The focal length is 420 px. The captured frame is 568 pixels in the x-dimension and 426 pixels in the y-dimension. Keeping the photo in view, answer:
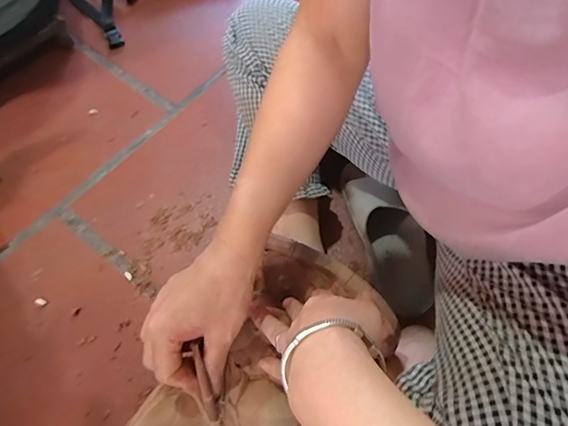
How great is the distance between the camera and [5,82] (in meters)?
0.830

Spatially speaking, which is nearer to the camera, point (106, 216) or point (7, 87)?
point (106, 216)

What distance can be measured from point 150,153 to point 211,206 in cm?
17.0

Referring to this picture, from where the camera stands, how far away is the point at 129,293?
0.648m

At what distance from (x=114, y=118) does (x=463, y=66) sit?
70.7 cm

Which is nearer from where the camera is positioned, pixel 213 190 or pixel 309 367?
pixel 309 367

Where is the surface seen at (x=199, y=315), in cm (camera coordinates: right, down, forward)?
(-6.3, 7.7, 33.5)

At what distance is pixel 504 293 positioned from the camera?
0.307 metres

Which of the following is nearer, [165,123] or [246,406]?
[246,406]

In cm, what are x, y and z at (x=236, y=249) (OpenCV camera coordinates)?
(-3.6, 2.8, 33.9)

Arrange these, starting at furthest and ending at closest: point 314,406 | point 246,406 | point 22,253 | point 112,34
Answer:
point 112,34 → point 22,253 → point 246,406 → point 314,406

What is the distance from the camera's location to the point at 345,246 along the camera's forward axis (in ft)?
2.109

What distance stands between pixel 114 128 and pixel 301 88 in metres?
0.547

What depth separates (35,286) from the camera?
2.178ft

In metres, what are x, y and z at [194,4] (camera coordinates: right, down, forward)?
(-0.208, -0.487, 0.968)

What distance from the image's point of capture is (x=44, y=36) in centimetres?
82.9

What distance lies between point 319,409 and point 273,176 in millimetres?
189

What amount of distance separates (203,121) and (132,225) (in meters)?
0.229

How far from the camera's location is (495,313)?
0.981 ft

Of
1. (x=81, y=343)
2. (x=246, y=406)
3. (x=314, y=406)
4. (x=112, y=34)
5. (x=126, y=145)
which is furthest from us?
(x=112, y=34)

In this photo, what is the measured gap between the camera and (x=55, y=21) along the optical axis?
84.0cm

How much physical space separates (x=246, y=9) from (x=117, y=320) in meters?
0.492

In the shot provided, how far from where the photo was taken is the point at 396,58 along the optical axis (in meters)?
0.267
